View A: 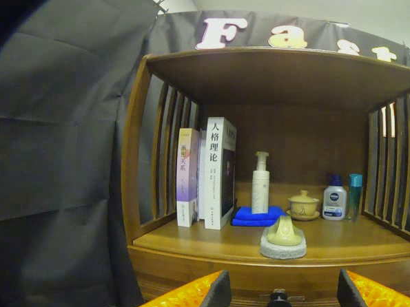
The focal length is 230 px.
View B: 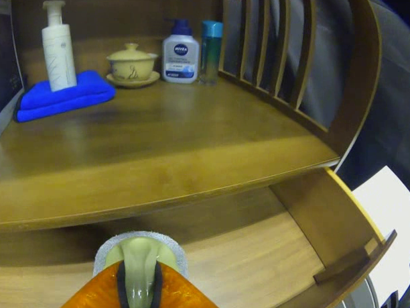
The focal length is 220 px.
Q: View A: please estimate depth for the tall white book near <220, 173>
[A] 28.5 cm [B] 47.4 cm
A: B
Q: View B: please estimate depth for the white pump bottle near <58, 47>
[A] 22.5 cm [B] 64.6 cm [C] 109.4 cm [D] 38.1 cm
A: A
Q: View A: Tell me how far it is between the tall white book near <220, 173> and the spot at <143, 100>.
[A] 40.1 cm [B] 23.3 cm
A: B
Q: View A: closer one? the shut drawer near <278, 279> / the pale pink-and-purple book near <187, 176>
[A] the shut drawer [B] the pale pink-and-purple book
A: A
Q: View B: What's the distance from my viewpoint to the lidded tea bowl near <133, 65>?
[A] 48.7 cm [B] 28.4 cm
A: B
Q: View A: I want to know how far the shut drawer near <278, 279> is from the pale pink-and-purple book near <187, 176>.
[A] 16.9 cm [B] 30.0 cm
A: B
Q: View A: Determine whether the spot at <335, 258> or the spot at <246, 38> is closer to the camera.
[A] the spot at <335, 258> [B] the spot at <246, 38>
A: A
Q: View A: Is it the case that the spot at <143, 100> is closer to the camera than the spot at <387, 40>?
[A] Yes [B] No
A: A
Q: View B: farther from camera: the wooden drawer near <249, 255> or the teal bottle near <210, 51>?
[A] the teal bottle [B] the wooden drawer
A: A
